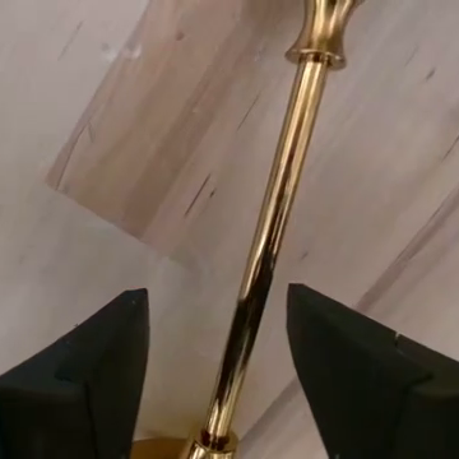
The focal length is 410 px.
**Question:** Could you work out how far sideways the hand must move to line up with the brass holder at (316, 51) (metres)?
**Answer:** right 0.015 metres

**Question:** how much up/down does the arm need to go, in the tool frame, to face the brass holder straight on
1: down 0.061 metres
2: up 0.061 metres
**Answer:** 2

